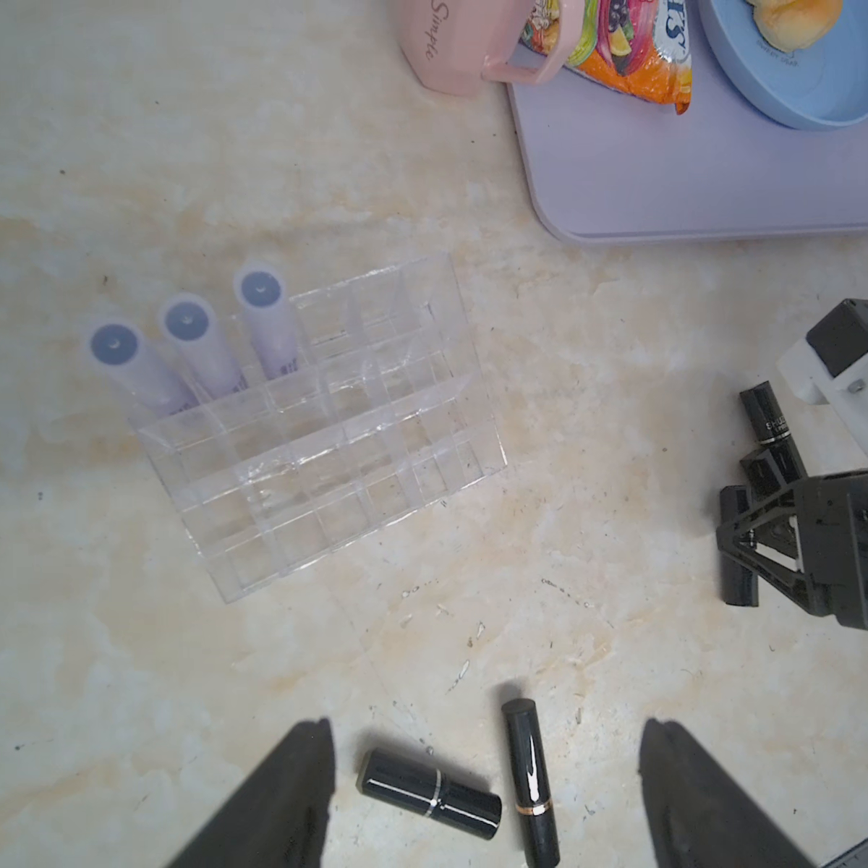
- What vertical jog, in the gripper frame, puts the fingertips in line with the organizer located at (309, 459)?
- Move the gripper 1.1 inches down.
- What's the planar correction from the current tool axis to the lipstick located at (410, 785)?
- Move 1.2 inches left and 6.1 inches down.
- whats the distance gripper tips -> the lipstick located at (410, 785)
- My estimate: 7.0 inches.
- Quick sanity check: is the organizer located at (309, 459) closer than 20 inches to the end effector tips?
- Yes.
